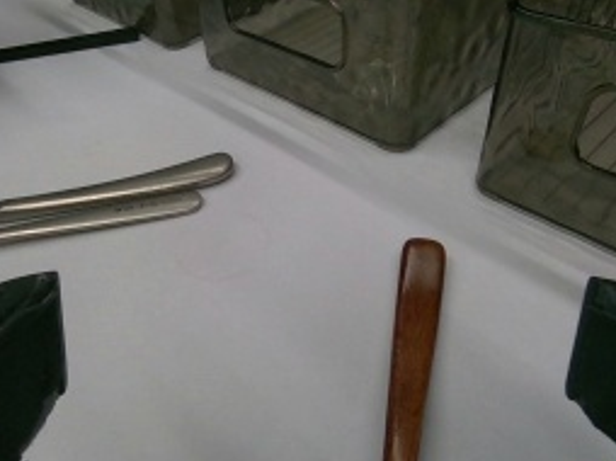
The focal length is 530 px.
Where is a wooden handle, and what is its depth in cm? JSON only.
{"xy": [413, 370], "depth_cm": 16.1}
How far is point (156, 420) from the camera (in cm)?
16.6
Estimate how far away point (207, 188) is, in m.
0.243
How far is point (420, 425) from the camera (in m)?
0.150
